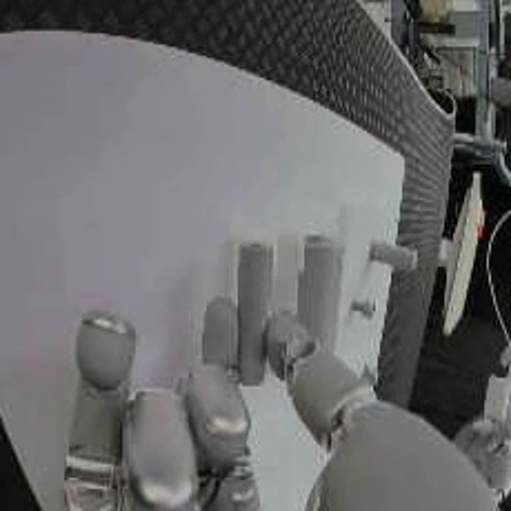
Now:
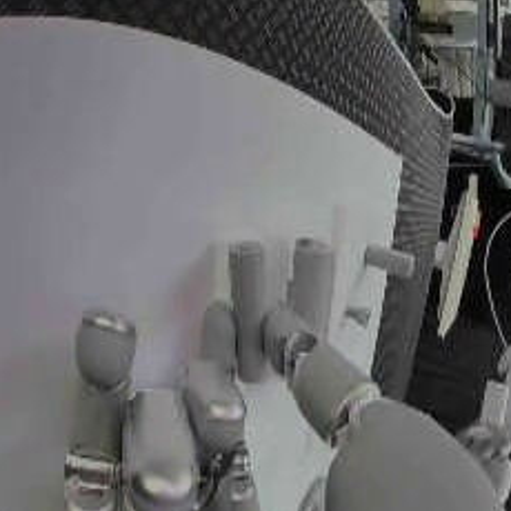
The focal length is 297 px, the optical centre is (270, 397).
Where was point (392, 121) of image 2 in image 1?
[393, 122]
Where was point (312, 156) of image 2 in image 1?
[317, 158]
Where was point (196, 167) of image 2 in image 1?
[212, 170]
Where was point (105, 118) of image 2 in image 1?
[130, 125]
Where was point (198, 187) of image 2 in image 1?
[214, 189]
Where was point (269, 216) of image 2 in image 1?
[279, 215]
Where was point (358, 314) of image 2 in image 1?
[364, 307]
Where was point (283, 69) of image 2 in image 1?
[282, 74]
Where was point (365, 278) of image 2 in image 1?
[370, 274]
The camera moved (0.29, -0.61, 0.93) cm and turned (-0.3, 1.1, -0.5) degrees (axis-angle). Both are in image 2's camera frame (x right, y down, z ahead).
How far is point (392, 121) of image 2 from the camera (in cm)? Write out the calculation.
In image 1: (393, 122)
Lens distortion: too large to triangulate
Depth by eye ≈ 24.2 cm
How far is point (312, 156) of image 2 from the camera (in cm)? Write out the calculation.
In image 1: (317, 158)
Lens distortion: too large to triangulate
Depth by eye ≈ 15.9 cm
